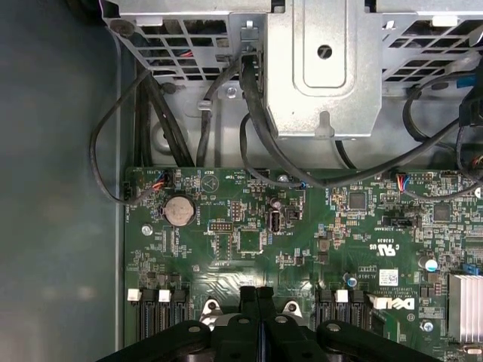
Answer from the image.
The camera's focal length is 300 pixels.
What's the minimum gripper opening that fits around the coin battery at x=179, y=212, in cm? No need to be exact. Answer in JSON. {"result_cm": 2}
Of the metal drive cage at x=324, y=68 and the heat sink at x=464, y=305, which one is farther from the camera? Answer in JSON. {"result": "heat sink"}
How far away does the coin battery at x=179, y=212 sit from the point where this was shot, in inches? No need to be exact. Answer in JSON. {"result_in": 8}
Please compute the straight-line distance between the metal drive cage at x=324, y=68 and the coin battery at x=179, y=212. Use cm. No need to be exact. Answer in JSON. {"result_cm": 13}
